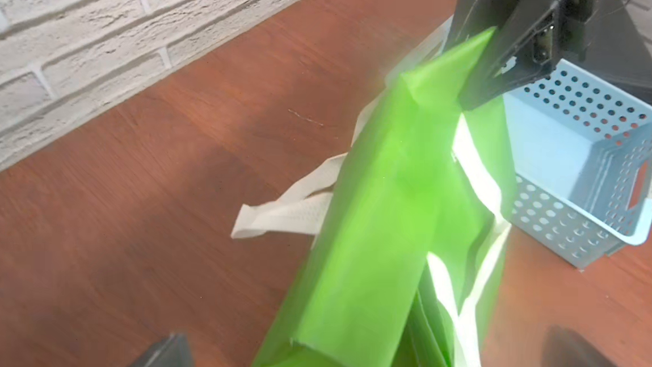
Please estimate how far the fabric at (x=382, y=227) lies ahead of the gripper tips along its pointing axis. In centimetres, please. 6.1
